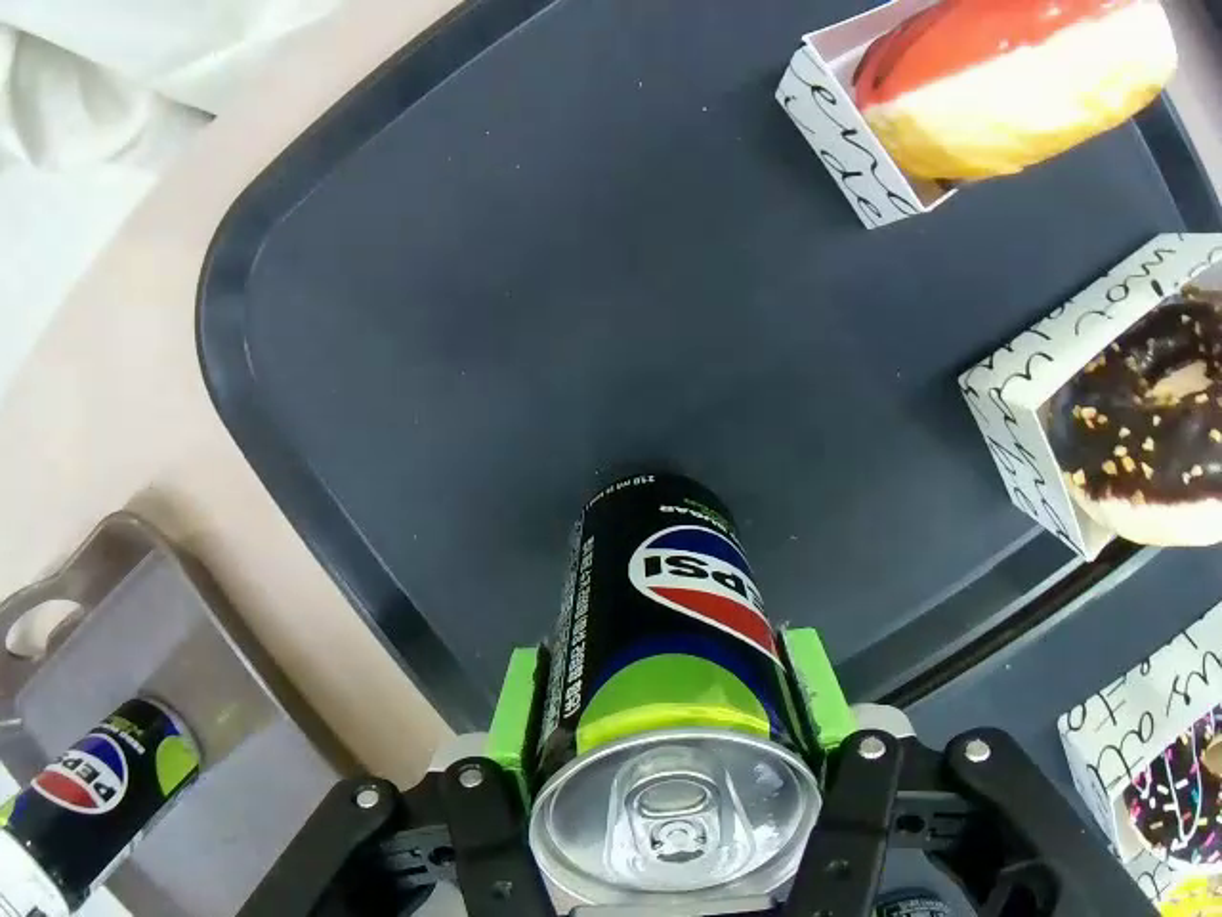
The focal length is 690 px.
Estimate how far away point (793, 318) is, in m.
0.202
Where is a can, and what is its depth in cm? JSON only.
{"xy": [680, 791], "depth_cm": 10.4}
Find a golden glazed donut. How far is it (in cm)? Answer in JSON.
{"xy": [982, 86], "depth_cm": 10.6}
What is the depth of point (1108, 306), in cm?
16.8
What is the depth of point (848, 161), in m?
0.162
